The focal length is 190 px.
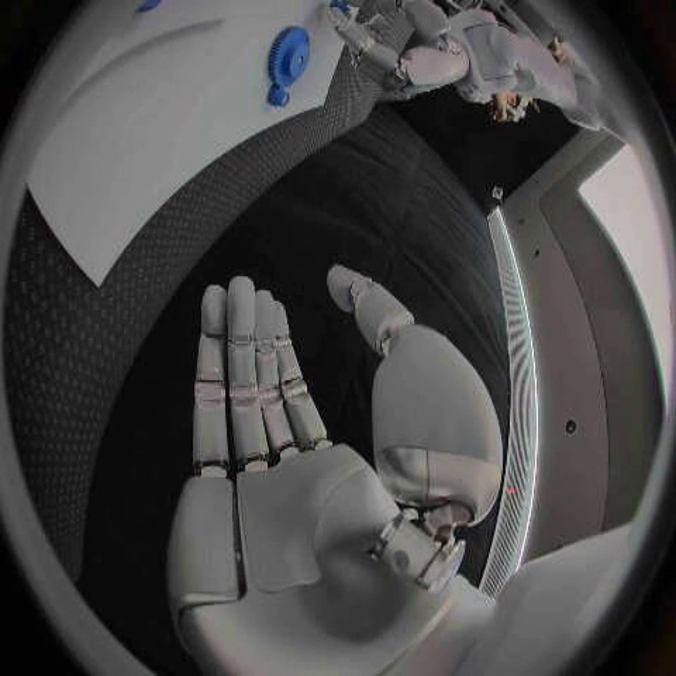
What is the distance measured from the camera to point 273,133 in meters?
0.198

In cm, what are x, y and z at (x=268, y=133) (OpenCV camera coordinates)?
(-8.7, -22.0, 18.8)

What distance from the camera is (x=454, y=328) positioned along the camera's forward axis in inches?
40.76

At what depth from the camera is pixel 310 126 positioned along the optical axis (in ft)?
0.883

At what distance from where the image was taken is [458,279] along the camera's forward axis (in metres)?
1.202

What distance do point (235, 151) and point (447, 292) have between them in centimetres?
127.1

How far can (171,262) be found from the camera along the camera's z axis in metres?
0.158

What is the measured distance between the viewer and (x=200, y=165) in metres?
0.127

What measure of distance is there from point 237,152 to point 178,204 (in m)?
0.087

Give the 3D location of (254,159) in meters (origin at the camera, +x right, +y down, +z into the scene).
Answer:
(-0.107, -0.193, 0.200)

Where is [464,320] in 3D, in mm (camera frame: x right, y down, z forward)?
(906, -89, 1113)

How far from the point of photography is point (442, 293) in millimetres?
1066

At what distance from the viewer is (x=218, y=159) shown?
14.5 centimetres

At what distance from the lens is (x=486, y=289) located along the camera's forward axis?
143.7 cm
